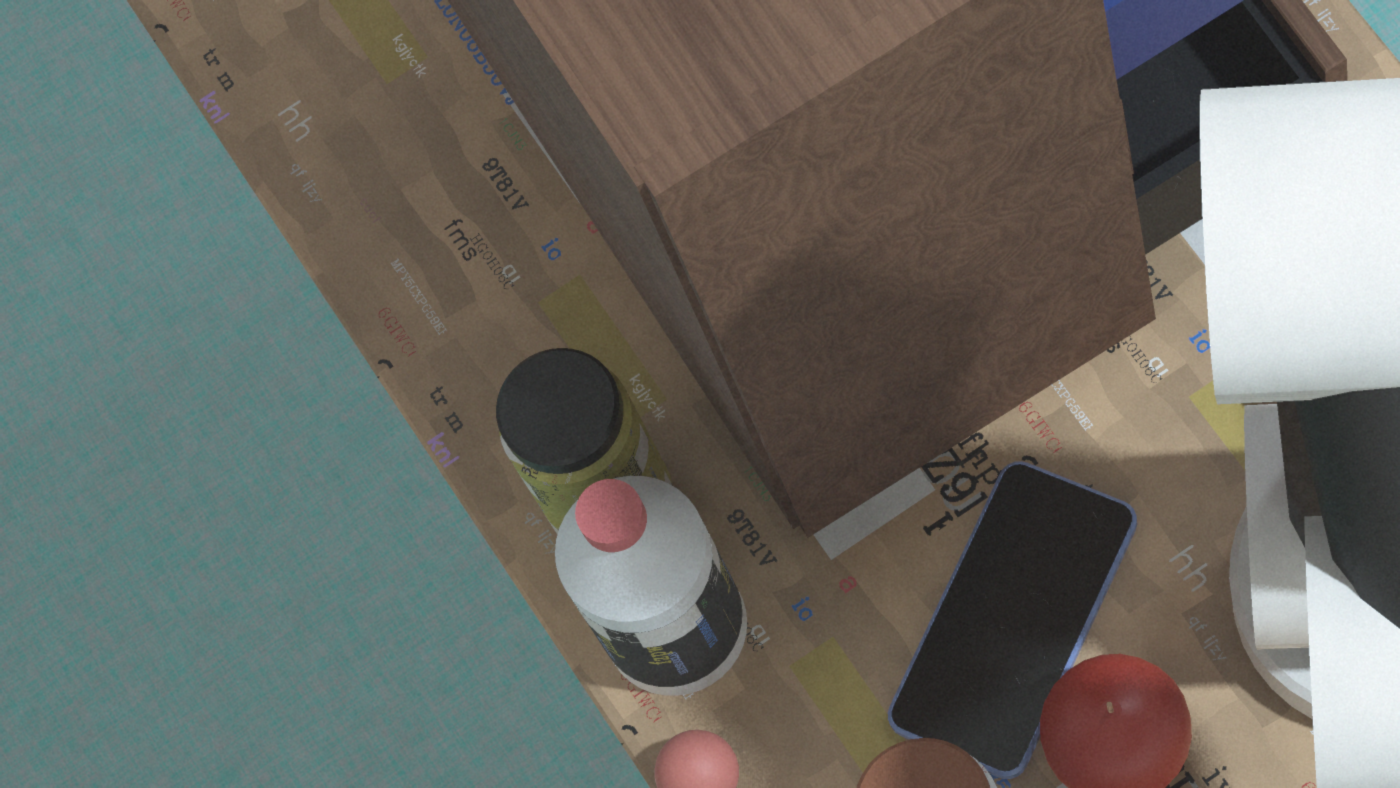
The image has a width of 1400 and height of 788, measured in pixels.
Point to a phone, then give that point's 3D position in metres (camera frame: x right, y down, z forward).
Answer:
[1013, 616], at (0.148, 0.105, 1.905)

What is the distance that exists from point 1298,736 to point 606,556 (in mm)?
340

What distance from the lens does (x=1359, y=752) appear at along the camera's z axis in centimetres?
144.7

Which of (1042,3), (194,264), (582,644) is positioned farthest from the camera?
(194,264)

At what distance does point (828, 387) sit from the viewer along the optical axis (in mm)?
1803

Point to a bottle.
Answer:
[651,584]

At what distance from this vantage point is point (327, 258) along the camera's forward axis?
2039 millimetres

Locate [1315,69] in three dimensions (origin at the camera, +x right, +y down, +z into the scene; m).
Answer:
(0.289, -0.152, 1.891)

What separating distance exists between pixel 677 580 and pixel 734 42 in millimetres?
327

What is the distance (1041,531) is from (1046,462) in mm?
39

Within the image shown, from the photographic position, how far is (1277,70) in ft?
6.318

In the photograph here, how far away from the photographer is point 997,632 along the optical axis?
190.4 cm

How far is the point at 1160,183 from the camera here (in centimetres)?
188.6

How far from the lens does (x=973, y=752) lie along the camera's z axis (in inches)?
74.23

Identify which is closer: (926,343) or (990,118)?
(990,118)

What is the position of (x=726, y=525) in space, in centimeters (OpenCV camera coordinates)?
(1.3, 6.4, 195.4)

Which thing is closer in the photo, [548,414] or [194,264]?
[548,414]

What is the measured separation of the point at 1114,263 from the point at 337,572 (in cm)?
117.7

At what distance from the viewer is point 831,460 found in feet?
6.161
